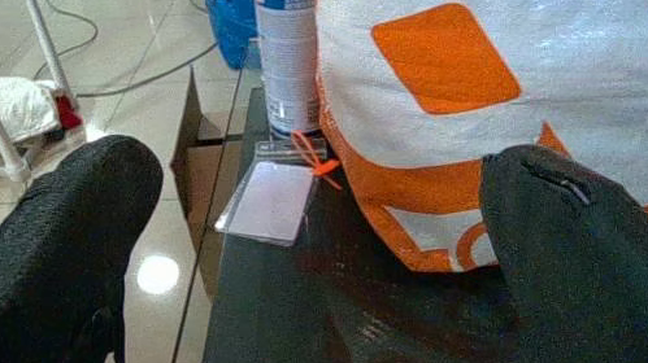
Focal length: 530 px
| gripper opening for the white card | 0.051 m |
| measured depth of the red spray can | 0.380 m |
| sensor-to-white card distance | 0.395 m |
